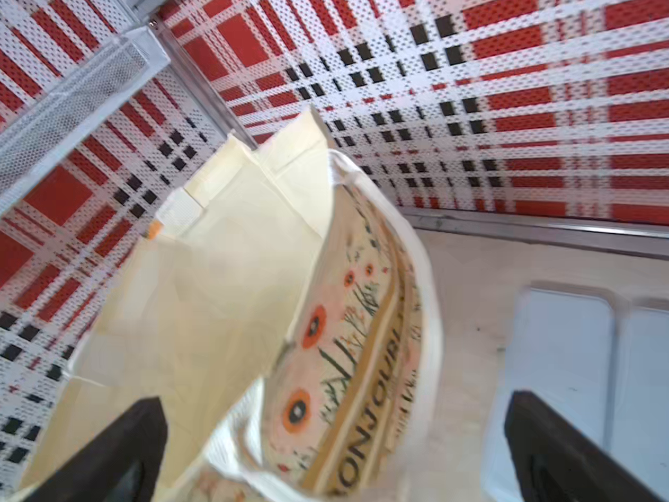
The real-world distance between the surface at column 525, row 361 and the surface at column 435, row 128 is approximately 297 mm.
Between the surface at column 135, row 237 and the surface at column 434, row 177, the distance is 530 mm.
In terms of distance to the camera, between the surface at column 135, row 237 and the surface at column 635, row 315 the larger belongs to the surface at column 135, row 237.
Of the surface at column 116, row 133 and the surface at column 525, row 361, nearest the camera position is the surface at column 525, row 361.
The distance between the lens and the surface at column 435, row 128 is 495 mm.
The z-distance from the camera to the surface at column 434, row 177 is 579 mm.
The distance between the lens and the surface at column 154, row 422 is 97 mm.
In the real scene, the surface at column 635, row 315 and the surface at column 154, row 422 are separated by 430 mm, point to point.
